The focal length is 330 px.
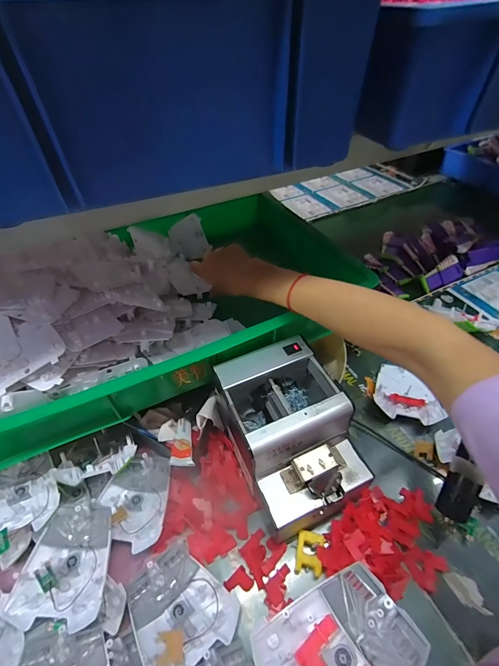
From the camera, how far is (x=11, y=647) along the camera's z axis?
1.076 ft

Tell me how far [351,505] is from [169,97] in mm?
441

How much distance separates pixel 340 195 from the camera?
1022mm

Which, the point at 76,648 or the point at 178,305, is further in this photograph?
the point at 178,305

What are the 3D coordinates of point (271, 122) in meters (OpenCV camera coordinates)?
(0.015, -0.145, 0.225)

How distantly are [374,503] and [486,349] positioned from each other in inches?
9.50

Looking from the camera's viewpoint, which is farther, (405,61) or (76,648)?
(76,648)

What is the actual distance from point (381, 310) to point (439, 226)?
624mm

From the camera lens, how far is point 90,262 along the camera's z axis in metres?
0.466

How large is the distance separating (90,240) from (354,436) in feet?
1.724

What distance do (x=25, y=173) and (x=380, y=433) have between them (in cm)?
49.3

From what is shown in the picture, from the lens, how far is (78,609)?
33.4 centimetres

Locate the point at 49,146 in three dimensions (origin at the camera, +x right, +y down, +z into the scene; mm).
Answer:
(-110, -103, 180)

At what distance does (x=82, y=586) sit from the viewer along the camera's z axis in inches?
13.79

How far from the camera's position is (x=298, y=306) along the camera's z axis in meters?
0.371

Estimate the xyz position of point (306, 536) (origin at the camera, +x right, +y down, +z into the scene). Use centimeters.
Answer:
(6.6, 23.8, 38.1)

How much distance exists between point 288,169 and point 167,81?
9.4 cm

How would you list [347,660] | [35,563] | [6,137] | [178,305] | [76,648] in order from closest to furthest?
[6,137]
[347,660]
[76,648]
[35,563]
[178,305]

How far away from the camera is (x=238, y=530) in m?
0.402

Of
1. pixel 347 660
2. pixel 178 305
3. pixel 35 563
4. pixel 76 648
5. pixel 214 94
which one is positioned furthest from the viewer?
pixel 178 305

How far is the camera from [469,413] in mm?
233

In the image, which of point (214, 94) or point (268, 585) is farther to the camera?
point (268, 585)

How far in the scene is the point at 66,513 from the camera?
0.388m
